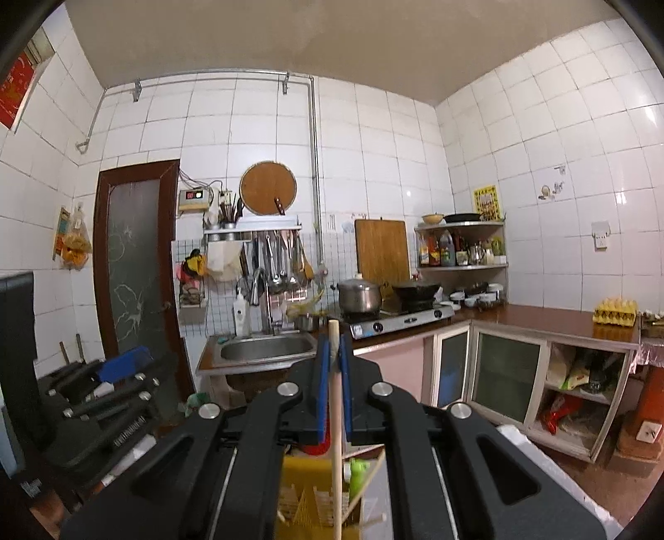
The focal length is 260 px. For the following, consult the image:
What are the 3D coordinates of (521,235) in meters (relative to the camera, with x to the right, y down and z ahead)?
(1.418, -0.278, 1.522)

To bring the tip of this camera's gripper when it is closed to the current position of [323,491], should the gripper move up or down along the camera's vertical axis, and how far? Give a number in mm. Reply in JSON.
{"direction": "down", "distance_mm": 242}

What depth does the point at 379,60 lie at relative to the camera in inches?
57.45

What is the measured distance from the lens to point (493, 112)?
1511 mm

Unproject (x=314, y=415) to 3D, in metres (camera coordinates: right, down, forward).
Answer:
(-0.006, 0.044, 0.070)

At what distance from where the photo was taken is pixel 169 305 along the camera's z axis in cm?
133.3

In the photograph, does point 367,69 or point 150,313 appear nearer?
point 150,313

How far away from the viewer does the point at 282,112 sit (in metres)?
1.574

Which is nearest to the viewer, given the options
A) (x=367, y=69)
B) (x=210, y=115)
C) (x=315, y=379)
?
(x=315, y=379)

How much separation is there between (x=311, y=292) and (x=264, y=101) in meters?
1.433

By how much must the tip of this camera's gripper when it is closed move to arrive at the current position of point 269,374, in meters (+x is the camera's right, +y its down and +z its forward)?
(-0.286, 0.415, 0.928)

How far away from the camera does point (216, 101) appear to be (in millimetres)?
1393

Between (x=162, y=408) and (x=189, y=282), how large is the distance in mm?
963

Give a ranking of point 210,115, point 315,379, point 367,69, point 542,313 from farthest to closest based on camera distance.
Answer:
1. point 367,69
2. point 210,115
3. point 542,313
4. point 315,379

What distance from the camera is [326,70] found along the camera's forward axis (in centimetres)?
159.4

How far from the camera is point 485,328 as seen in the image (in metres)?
1.307

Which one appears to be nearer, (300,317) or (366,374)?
(366,374)

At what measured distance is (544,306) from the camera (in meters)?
1.359

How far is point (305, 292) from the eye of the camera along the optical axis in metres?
1.607

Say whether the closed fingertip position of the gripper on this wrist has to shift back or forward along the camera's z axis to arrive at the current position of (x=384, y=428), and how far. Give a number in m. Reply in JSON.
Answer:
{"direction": "back", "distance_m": 0.065}

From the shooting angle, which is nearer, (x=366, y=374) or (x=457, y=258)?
(x=366, y=374)

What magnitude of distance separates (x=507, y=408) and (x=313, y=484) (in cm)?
149.0

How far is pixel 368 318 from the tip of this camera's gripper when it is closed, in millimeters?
1226

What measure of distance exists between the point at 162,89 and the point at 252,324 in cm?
189.1

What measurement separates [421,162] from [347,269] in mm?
1206

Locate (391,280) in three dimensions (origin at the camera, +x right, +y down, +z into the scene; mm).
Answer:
(434, 54, 1846)

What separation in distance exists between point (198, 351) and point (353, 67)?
7.781 ft
